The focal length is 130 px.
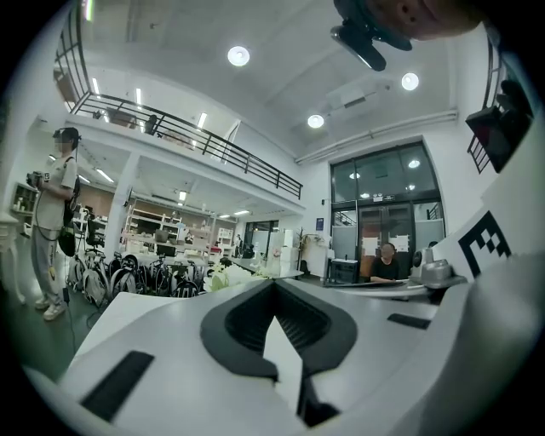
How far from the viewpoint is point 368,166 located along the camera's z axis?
3.323m

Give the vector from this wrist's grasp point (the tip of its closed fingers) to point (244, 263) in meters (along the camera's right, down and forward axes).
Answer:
(-0.419, 0.637, 1.703)

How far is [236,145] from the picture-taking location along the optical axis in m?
3.266

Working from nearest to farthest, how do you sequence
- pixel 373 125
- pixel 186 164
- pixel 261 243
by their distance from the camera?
pixel 186 164 < pixel 373 125 < pixel 261 243

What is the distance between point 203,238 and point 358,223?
4011mm

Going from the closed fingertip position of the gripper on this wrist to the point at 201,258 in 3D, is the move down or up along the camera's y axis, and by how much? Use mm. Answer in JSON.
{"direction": "down", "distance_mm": 918}

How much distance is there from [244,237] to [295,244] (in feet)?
7.389

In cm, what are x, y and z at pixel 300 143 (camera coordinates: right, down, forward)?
(106.3, -284.1, 447.7)

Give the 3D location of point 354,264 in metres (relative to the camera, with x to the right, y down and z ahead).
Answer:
(2.214, 1.279, 2.995)

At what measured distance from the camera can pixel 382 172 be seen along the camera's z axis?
9.812 ft

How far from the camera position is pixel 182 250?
3.141 meters

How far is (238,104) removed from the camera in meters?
2.851

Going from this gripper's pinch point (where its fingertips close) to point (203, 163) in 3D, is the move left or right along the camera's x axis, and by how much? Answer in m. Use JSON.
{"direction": "left", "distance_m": 1.493}

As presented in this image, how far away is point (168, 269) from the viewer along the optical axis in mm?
1542

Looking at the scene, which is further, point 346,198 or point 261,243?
point 261,243

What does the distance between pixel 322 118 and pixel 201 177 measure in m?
3.526

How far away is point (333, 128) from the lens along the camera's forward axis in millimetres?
3446

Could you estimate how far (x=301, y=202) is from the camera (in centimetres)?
431.8

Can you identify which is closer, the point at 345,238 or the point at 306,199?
the point at 345,238

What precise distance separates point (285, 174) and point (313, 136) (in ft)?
5.897

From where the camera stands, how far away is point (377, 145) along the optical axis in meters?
2.862

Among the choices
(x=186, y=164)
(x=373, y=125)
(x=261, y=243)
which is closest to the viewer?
(x=186, y=164)

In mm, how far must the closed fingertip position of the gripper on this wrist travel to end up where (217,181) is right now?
3005

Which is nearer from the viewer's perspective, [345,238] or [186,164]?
[186,164]

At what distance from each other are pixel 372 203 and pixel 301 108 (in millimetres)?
3425

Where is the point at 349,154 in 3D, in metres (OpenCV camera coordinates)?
(2.486, -2.025, 3.532)

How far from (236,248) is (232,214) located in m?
1.445
